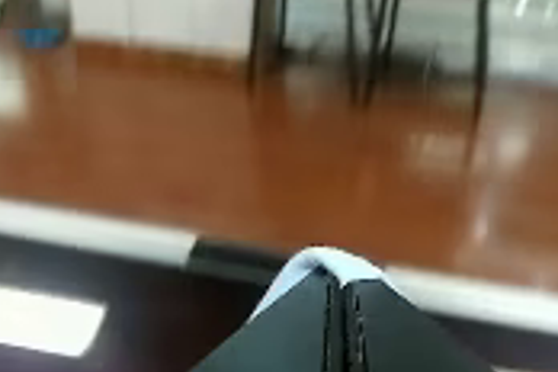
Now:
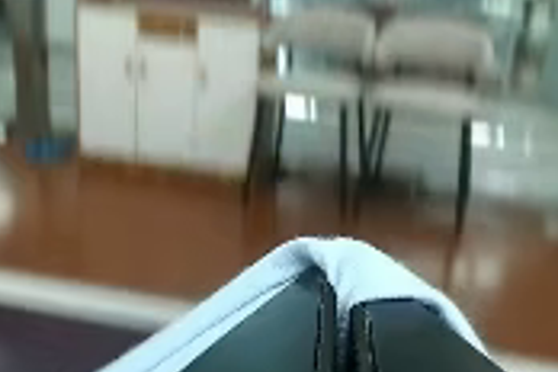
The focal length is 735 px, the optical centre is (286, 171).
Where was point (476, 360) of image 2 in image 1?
on the gripper
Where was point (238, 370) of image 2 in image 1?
on the gripper
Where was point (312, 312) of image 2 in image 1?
on the gripper
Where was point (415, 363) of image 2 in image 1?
on the gripper
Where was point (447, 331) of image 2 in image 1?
on the gripper
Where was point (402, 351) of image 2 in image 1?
on the gripper
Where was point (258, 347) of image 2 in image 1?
on the gripper
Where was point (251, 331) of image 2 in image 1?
on the gripper
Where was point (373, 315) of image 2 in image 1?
on the gripper
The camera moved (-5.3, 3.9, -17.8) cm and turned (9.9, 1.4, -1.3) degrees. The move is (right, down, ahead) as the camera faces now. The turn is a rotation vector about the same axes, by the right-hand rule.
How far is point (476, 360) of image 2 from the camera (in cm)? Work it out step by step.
Same point in image 1: it moves with the camera, so can't triangulate
Estimated depth: about 11.2 cm
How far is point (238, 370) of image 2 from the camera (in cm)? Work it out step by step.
Same point in image 1: it moves with the camera, so can't triangulate
Estimated depth: about 10.8 cm
